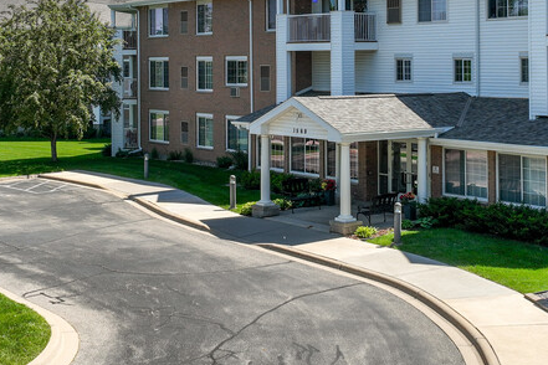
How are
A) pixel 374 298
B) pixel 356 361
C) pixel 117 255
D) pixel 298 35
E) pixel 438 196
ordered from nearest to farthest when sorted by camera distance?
pixel 356 361 < pixel 374 298 < pixel 117 255 < pixel 438 196 < pixel 298 35

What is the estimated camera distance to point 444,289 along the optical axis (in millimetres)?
18527

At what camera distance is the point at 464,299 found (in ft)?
58.3

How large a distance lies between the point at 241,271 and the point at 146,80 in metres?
26.2

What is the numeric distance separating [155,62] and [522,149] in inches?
1009

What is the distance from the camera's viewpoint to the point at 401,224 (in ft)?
83.7

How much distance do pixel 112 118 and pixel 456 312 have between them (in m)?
32.6

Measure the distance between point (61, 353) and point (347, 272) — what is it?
8320 mm

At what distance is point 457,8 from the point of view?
94.4ft

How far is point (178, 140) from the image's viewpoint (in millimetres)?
43160

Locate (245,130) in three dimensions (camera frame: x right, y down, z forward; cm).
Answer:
(-134, -249, 3828)

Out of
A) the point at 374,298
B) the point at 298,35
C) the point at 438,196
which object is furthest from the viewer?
the point at 298,35

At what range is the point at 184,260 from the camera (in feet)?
72.0

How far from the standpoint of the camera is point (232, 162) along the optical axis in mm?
38377

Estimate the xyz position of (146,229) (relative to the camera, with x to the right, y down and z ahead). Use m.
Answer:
(-4.11, 1.46, 26.36)

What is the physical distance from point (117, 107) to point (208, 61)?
6682mm

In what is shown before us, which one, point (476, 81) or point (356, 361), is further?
point (476, 81)

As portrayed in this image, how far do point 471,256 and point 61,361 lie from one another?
37.8ft

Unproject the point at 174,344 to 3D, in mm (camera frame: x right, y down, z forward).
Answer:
(-1813, 2933, 15195)

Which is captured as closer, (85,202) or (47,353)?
(47,353)

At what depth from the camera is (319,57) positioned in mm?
34942

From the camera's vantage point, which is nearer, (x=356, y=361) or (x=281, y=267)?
(x=356, y=361)

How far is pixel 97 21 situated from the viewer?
43862mm
